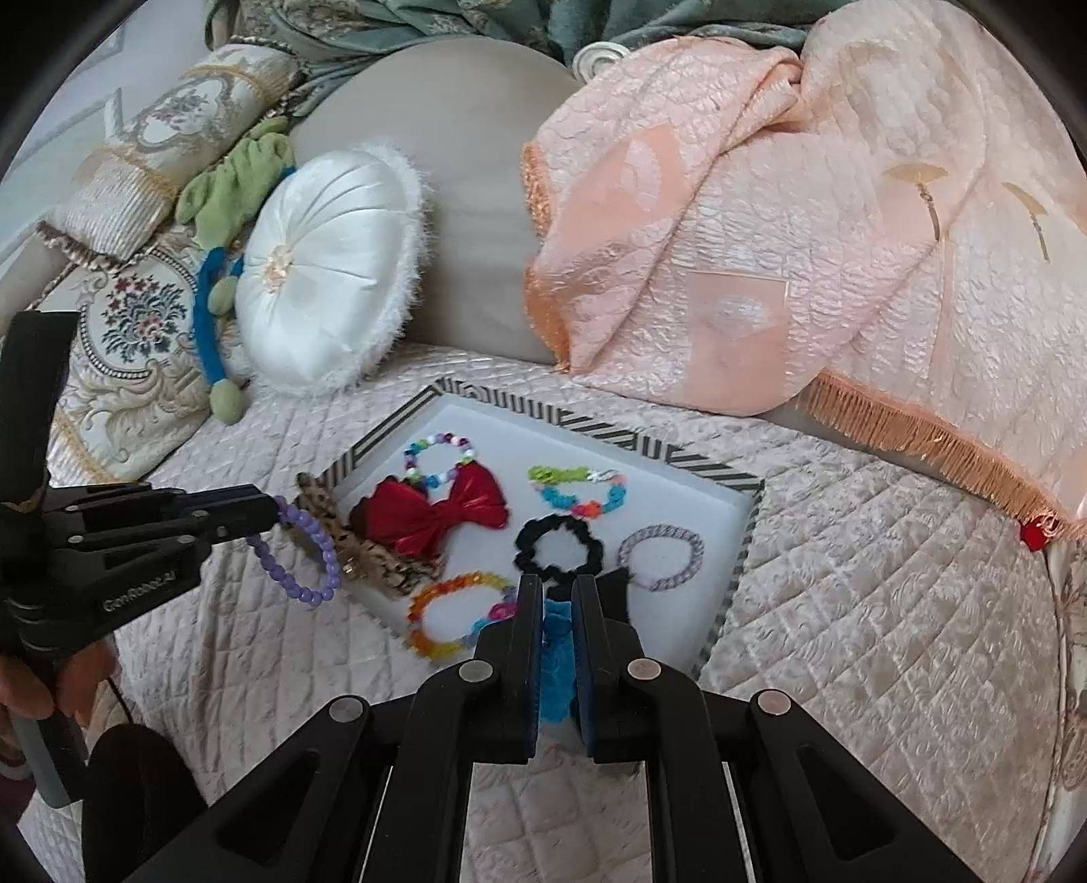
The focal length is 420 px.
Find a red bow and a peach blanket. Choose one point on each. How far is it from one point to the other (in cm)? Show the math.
Red bow: pixel (405, 522), depth ≈ 29.9 cm
Peach blanket: pixel (858, 222), depth ≈ 23.0 cm
Offset in the image plane ≈ 44.7 cm
Depth offset = 29.9 - 23.0 = 6.9 cm
Total distance = sqrt(offset in the image plane^2 + depth offset^2) = sqrt(44.7^2 + 6.9^2) = 45.2 cm
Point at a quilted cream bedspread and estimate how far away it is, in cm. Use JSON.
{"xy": [892, 602], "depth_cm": 23.1}
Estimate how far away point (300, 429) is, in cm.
46.0
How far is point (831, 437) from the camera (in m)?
0.354
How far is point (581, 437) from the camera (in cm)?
36.5
